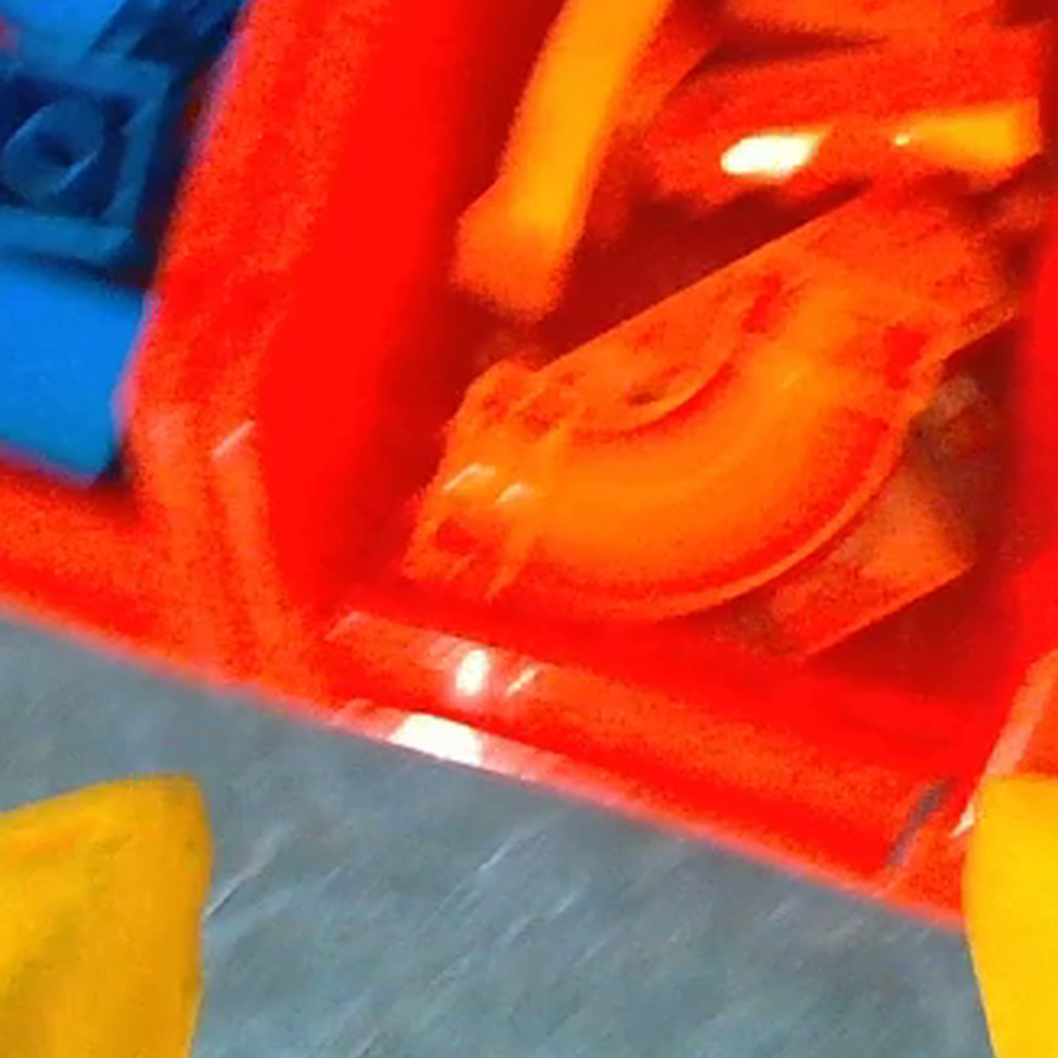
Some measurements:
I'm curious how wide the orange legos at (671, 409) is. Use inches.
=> roughly 2.0 in
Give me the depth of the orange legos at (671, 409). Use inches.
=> roughly 7.8 in
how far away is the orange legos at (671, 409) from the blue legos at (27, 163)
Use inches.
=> roughly 4.8 in
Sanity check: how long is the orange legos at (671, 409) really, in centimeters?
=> roughly 10.7 cm
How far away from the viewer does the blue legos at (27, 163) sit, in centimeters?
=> roughly 22.0 cm
